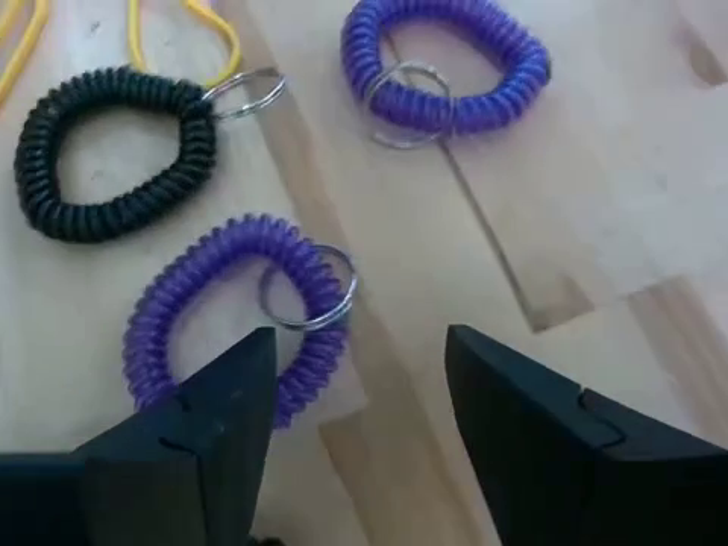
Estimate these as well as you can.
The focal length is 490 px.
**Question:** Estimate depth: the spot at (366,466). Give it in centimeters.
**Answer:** Depth: 11.3 centimeters.

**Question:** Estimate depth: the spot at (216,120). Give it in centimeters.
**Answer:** 13.3 centimeters, roughly.

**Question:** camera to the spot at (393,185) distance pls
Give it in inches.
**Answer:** It's about 5.2 inches away.

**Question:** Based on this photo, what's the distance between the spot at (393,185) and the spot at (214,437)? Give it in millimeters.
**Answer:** 87 millimeters or so.

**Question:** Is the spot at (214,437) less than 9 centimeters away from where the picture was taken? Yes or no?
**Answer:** Yes.

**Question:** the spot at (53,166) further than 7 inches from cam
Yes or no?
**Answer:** No.

